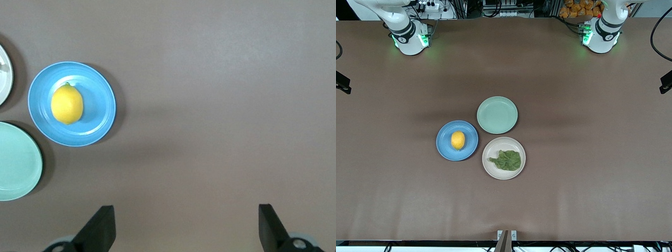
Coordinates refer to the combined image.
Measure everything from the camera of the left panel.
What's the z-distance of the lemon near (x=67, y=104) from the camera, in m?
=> 0.528m.
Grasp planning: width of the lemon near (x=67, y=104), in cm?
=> 6.9cm.
